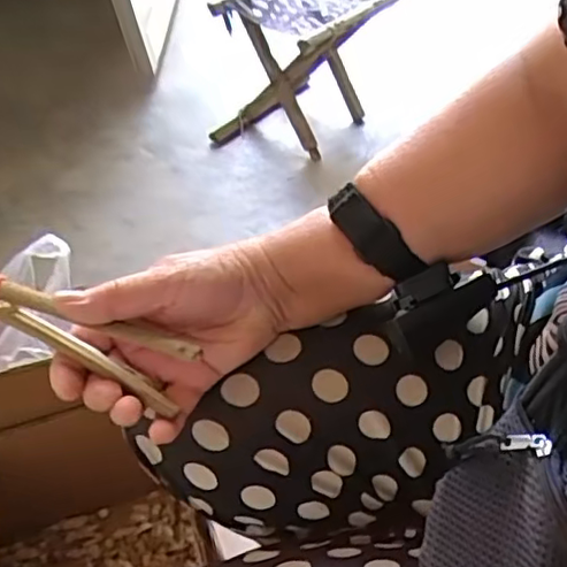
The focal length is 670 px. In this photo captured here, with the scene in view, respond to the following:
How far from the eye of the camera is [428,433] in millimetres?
425

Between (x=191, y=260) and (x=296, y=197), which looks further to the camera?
(x=296, y=197)

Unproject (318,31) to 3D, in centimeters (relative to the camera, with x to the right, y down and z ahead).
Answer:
(7.3, -47.0, 134.5)

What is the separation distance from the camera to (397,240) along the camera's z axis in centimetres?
39.3

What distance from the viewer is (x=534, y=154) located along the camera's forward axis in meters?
0.356

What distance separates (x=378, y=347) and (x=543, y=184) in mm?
143

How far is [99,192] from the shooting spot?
1500mm

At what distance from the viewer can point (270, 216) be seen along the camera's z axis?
53.26 inches

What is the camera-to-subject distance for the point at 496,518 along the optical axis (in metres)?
0.293

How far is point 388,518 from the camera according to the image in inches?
17.81

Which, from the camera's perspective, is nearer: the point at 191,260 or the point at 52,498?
the point at 191,260

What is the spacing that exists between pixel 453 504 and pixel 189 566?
1.782 feet

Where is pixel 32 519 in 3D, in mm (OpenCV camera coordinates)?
(-305, 292, 847)

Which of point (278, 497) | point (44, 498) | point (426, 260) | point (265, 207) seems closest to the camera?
point (426, 260)

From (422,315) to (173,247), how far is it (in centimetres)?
99.3

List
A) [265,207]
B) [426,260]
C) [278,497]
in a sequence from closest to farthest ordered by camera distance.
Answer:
[426,260]
[278,497]
[265,207]

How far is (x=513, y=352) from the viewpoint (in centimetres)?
42.0

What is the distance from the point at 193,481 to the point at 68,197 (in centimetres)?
113.7

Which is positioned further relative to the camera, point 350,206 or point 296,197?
point 296,197

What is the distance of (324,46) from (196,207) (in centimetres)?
40.5

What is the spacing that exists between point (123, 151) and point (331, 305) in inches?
50.83

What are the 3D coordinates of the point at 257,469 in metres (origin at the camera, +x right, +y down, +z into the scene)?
(-0.017, 0.121, 0.429)

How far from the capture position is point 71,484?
2.747 feet
